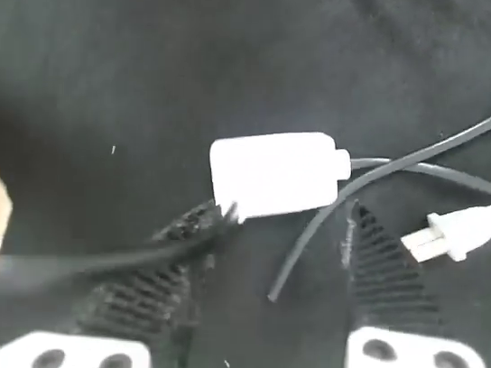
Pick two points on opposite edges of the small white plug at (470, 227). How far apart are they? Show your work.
Actual size ≈ 1.7 cm
Endpoints: (466, 208), (475, 248)
Size in the image = √((475 - 466)² + (248 - 208)²) = 41 px
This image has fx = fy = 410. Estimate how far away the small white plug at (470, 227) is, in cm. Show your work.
Distance from the camera = focal length × actual size / size in the image = 410 × 1.7 / 41 = 17.0 cm
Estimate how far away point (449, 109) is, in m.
0.179
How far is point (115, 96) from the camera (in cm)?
17.1
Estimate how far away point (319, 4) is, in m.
0.169
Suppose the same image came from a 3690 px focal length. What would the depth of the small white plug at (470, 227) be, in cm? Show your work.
Distance from the camera = focal length × actual size / size in the image = 3690 × 1.7 / 41 = 153.0 cm
